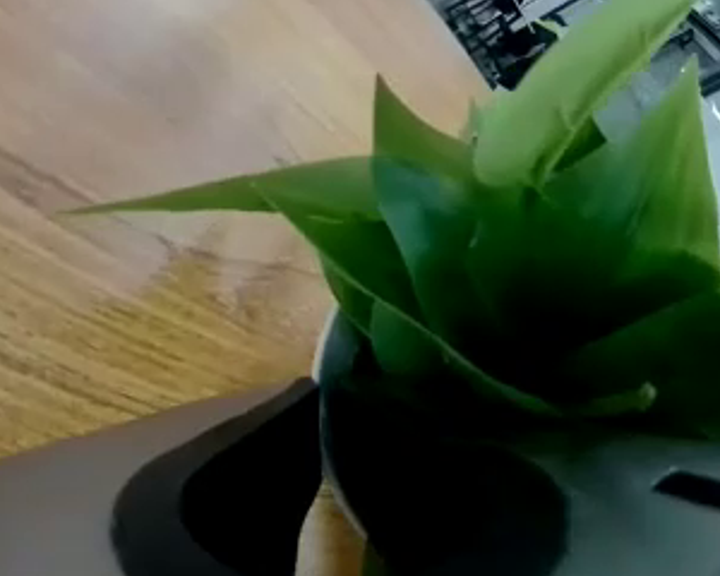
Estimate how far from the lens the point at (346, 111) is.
24.5 cm
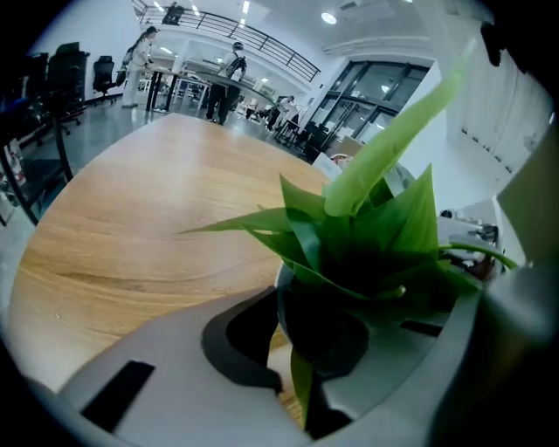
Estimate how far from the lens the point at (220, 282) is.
12.8 cm
